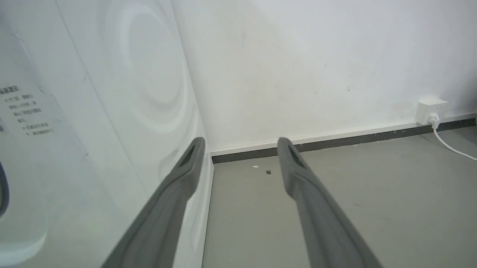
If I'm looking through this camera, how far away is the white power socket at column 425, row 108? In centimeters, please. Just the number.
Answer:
69.4
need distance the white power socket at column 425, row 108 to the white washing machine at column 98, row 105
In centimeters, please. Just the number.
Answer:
103.0
